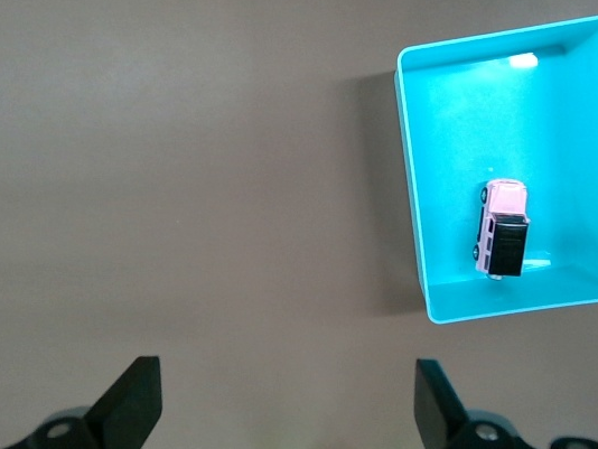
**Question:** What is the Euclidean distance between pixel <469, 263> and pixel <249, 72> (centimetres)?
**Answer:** 40

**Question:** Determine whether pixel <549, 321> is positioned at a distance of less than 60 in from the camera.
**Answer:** Yes.

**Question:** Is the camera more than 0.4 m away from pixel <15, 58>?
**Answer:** Yes.

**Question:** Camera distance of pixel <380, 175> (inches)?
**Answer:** 23

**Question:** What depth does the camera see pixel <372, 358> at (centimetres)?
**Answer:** 63

